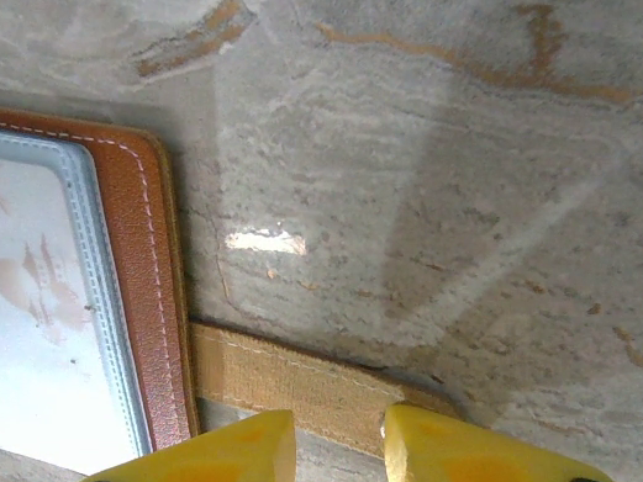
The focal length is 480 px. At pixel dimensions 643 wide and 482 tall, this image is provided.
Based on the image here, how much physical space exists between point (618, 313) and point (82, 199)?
9.3 centimetres

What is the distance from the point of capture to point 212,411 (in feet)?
0.38

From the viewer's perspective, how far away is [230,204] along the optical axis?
8.9 centimetres

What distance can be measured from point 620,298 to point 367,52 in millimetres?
53

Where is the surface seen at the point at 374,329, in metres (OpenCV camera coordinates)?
(0.010, 0.017, 0.090)

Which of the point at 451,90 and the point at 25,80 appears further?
the point at 25,80

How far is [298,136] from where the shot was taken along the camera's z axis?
79 millimetres

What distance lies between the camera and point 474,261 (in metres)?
0.08

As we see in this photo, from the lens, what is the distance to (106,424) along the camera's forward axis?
12.0 centimetres

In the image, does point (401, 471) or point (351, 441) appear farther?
point (351, 441)

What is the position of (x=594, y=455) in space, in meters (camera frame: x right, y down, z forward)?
(0.050, 0.039, 0.085)

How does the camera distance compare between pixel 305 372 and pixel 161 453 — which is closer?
pixel 161 453

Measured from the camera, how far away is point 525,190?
0.229ft

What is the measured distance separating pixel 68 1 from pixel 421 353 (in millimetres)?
87

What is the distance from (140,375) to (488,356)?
7.5 centimetres

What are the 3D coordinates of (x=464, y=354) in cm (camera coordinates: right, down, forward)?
(2.6, 2.0, 8.6)

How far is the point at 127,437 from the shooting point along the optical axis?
4.70 inches

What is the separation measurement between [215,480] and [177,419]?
0.04m

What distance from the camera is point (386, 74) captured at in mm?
70

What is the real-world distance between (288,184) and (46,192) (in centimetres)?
4.6

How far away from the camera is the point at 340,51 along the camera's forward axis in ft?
0.23
